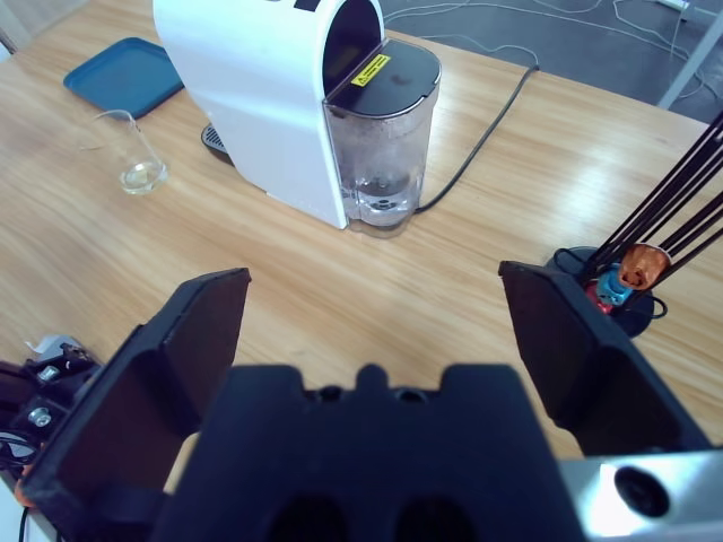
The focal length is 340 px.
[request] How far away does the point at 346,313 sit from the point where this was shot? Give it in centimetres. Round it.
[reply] 36
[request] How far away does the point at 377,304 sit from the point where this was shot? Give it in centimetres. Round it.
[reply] 37
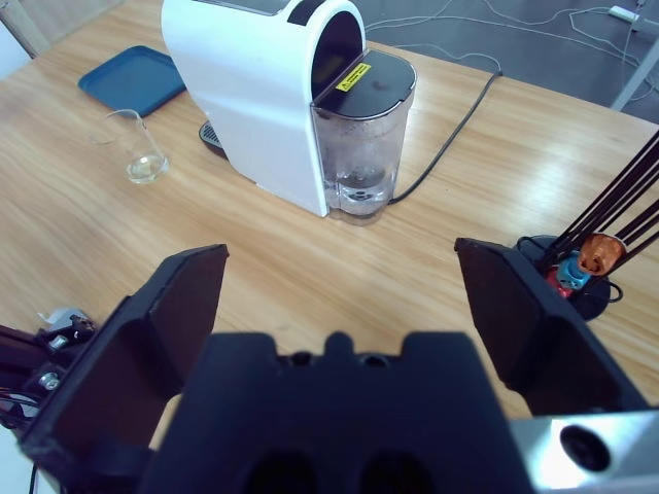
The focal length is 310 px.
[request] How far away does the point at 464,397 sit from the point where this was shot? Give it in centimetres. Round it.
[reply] 5
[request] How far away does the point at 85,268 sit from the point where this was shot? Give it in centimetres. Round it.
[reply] 41
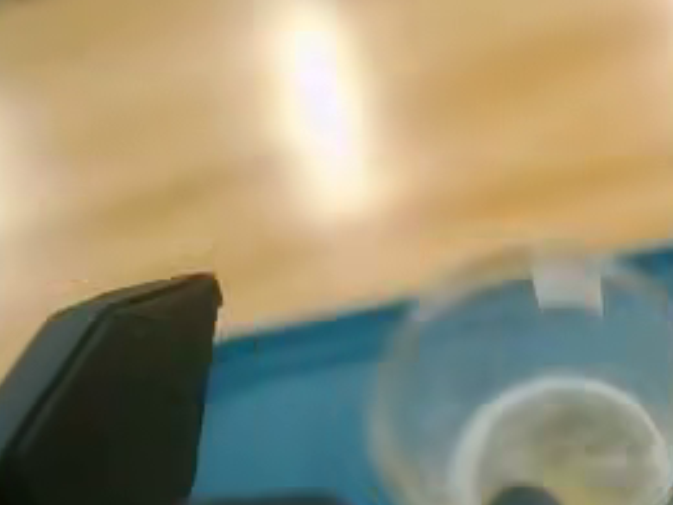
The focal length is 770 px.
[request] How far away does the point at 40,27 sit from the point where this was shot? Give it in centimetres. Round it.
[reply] 44
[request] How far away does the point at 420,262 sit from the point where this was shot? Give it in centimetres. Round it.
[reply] 29
